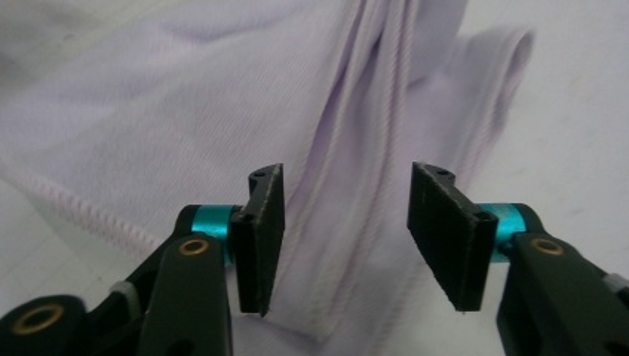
For this image, determine the depth of pixel (233,125). about 6.5in
Looking at this photo, what's the depth of pixel (493,181)? about 5.7in
Pixel (270,150) is how far from pixel (233,125)? about 1.0in
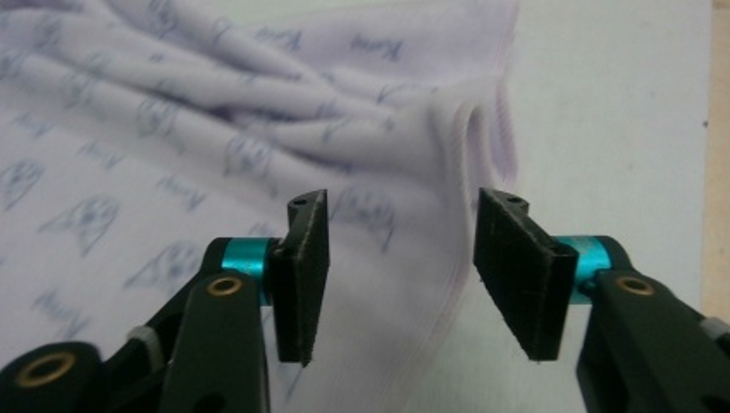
For this image, determine the depth of pixel (288,257). about 2.8in
Looking at this photo, what's the depth of pixel (670,61)? about 7.9in
Pixel (190,164) is how far from pixel (288,257)? about 4.6in
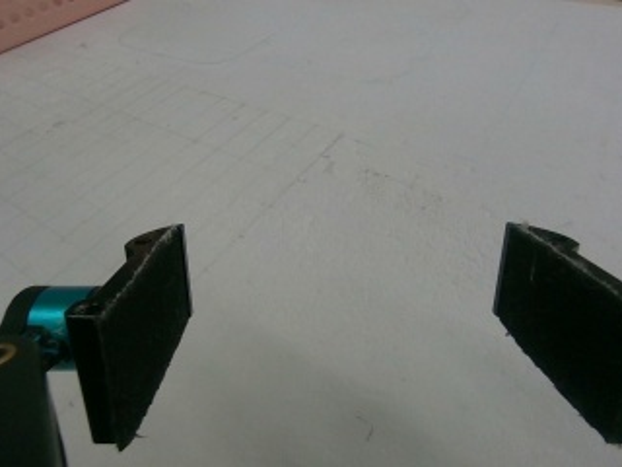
For this image, determine the depth of pixel (138,174). about 9.5in
Looking at this photo, what's the depth of pixel (440,59)? about 12.1in
Pixel (59,185) is how far from pixel (142,34)? about 8.8in
